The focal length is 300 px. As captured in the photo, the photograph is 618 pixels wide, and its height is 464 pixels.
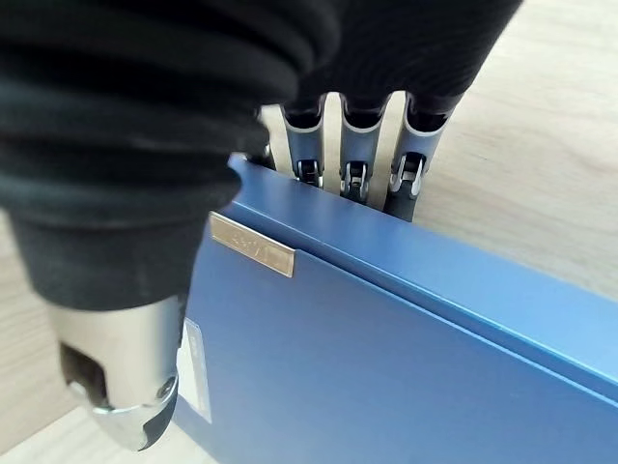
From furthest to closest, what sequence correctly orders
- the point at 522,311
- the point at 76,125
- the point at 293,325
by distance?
the point at 293,325 → the point at 522,311 → the point at 76,125

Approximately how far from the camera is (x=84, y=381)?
0.070 metres

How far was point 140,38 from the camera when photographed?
3.7cm

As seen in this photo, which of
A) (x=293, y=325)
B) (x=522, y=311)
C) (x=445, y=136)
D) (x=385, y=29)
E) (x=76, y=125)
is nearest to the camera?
(x=76, y=125)

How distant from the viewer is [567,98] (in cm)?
12.4

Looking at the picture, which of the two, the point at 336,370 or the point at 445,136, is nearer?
the point at 336,370

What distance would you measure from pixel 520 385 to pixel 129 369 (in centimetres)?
9.9

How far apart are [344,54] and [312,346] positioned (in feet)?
0.313

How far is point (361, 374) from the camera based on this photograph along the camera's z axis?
11.0 centimetres

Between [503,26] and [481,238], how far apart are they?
11.1 cm

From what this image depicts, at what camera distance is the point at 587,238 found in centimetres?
13.1

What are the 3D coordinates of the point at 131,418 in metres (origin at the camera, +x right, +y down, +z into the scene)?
(-0.042, 0.045, 0.079)

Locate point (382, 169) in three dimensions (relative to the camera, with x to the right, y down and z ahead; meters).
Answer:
(0.047, -0.040, 0.158)

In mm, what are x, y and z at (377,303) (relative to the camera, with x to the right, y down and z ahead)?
(26, 17, 94)

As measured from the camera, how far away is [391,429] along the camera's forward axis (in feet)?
0.353

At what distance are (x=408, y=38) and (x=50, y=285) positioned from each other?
87 millimetres

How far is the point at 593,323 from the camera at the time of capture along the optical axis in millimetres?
84

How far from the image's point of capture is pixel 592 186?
127 millimetres

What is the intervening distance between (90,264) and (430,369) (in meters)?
0.093

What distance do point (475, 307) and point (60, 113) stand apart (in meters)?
0.097

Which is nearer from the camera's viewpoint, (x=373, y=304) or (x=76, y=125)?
(x=76, y=125)

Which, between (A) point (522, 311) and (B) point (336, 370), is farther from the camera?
(B) point (336, 370)

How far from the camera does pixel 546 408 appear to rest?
0.079 m
